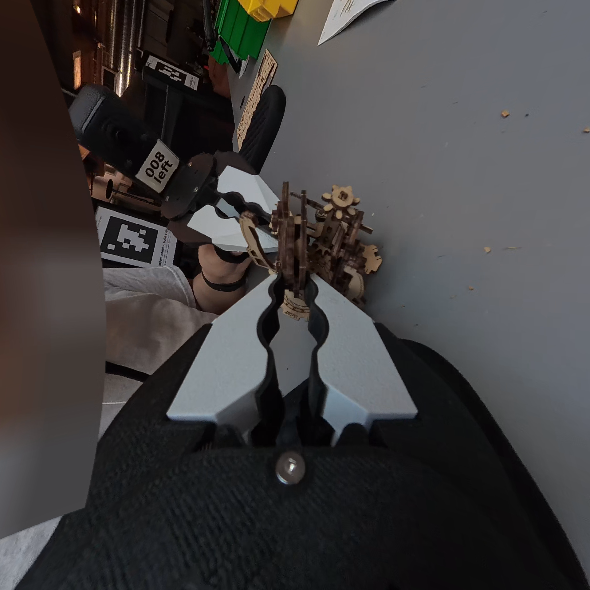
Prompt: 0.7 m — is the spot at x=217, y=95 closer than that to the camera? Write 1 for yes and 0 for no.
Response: 0

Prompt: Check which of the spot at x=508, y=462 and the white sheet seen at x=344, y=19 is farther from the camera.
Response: The white sheet seen at x=344, y=19

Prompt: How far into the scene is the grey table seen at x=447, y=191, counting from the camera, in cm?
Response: 12.8 cm

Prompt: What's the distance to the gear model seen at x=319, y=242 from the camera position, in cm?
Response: 13.7 cm

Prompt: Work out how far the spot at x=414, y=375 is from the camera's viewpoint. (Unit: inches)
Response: 2.9 in

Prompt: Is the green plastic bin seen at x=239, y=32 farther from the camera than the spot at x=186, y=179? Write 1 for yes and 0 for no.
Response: 1

